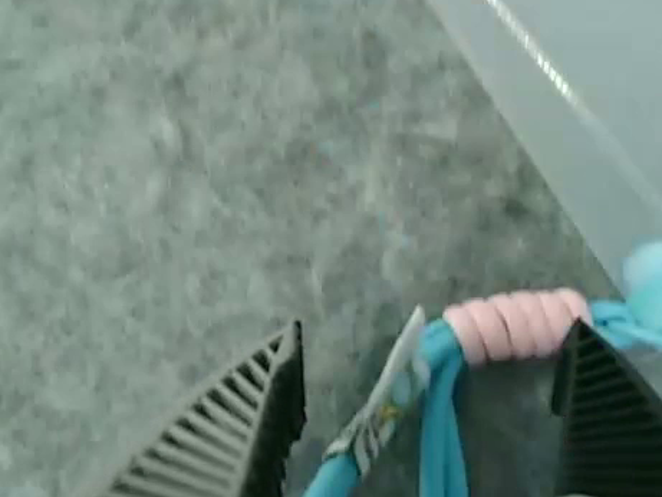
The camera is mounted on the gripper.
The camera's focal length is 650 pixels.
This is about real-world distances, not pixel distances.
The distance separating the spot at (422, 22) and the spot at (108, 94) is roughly 0.087 meters.
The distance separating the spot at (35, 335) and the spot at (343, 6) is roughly 0.116 meters.
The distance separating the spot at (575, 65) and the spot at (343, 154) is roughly 0.065 meters.
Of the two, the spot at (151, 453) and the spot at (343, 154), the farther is the spot at (343, 154).
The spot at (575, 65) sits 0.165 meters from the camera.
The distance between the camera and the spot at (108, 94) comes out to 0.177 meters.
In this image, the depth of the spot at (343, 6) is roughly 0.180 meters.
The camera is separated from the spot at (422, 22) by 0.175 meters.
